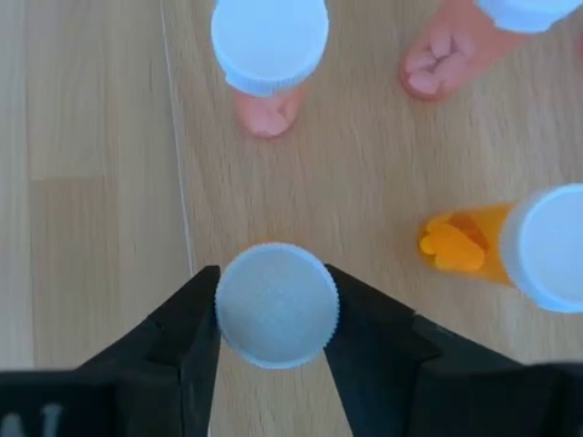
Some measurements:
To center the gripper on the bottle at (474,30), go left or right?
right
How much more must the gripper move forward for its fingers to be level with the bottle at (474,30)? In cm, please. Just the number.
1.5
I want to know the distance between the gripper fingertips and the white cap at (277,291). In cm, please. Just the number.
2.6
